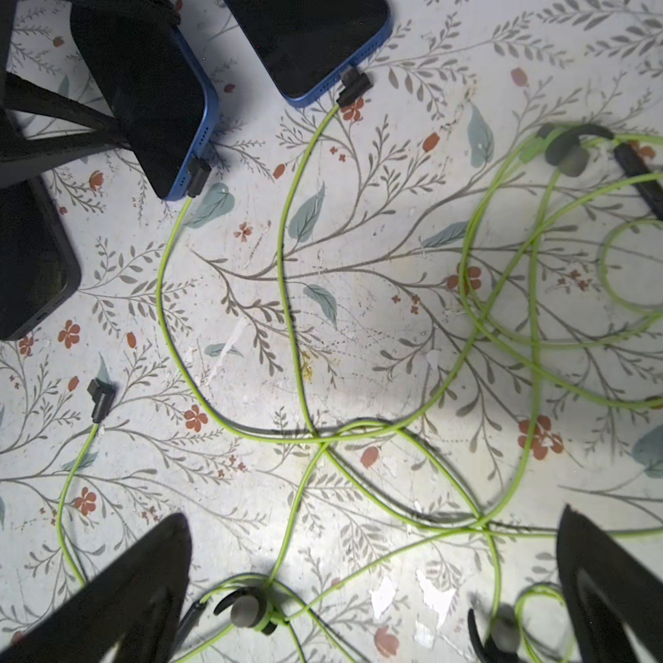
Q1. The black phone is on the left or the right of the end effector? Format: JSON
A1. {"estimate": "left"}

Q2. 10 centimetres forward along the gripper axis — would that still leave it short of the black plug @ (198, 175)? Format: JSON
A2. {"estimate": true}

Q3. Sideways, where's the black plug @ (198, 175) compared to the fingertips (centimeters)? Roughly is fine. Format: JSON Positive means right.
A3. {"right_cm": -10}

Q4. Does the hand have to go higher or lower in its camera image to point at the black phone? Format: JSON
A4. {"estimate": "up"}

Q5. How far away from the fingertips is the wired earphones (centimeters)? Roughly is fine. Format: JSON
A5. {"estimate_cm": 10}

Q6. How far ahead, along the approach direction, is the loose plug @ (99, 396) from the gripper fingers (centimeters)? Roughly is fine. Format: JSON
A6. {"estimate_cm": 11}

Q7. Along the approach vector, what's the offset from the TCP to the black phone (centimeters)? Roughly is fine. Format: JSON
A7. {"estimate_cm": 17}

